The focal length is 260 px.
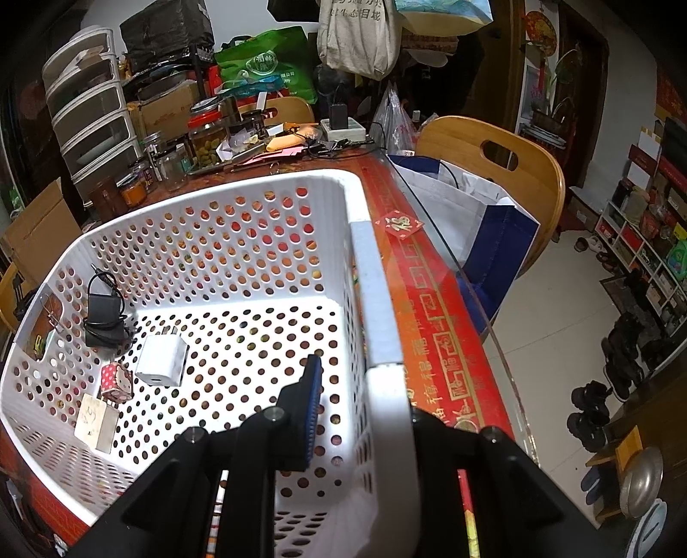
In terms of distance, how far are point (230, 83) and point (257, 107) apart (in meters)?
0.187

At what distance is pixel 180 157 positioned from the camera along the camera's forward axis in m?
0.489

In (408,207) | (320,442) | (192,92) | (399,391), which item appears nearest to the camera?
(399,391)

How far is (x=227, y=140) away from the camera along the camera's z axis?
529 millimetres

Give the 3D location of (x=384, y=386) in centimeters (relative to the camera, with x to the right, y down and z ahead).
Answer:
(1.3, 2.7, 7.3)

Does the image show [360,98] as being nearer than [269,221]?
No

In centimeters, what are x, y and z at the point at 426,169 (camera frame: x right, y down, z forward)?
(19.3, -28.6, 53.0)

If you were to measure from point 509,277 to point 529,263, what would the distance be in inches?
2.15

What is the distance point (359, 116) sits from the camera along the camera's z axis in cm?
80.6

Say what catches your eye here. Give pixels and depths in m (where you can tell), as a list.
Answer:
- small pink patterned box (116, 383)
- wooden chair (494, 163): 0.431 m
- pale block (96, 422)
- white charger (162, 361): 0.173 m
- white perforated basket (368, 265): 0.101 m

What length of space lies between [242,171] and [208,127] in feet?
0.530

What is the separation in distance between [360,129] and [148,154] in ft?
1.903

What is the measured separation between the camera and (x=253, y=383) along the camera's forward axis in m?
0.182

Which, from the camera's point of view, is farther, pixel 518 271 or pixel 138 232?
pixel 518 271

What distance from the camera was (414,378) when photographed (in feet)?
0.670

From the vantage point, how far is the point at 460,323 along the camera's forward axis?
0.235 m

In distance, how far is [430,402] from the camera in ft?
0.622

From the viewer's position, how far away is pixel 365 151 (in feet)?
1.749
